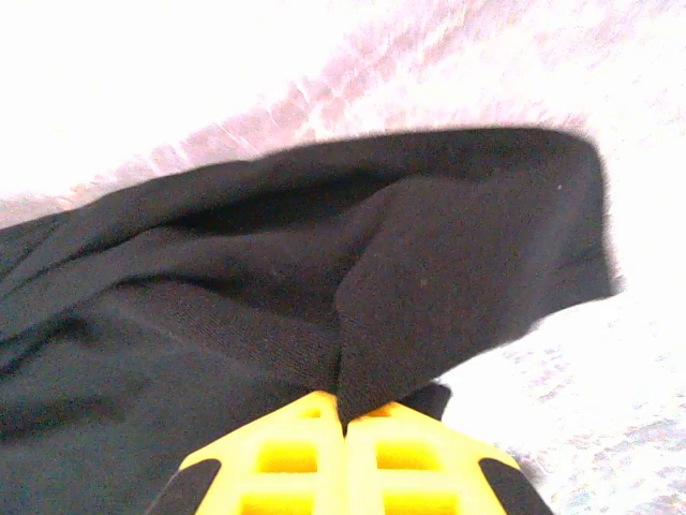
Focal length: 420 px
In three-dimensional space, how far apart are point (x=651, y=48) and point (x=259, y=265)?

Roughly 186 mm in a straight line.

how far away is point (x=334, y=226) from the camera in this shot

187 mm from the camera.

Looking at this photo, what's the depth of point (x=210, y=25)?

That's 194 mm.

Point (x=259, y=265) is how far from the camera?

Around 183 mm.

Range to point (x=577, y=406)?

It's 199 mm away.

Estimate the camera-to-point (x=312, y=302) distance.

Roughly 181 mm.

